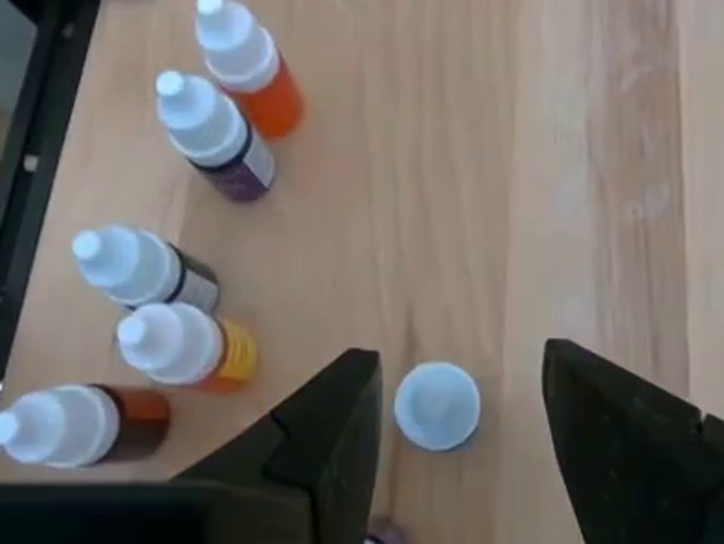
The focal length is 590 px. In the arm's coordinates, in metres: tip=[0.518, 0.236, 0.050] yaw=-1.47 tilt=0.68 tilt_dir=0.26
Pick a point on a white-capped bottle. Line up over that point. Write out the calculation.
White-capped bottle: at (133, 265)
Where the gripper would land: (471, 387)
Gap right in the picture ~ -0.070 m
Gap up in the picture ~ 0.021 m
Picture right, in the arm's axes = (cos(yaw), sin(yaw)) = (cos(-1.47), sin(-1.47)) = (0.101, -0.995)
Picture up, in the arm's axes = (-sin(yaw), cos(yaw)) = (0.995, 0.101)
Move = gap right * picture right + gap up * picture up = -0.070 * (0.101, -0.995) + 0.021 * (0.995, 0.101) = (0.014, 0.072) m
Goal = tip + move = (0.518, 0.236) + (0.014, 0.072) = (0.532, 0.308) m
Length of the move = sqrt(0.014**2 + 0.072**2) = 0.073 m
Already lined up (within 0.02 m)? 0.073 >= 0.02, so no
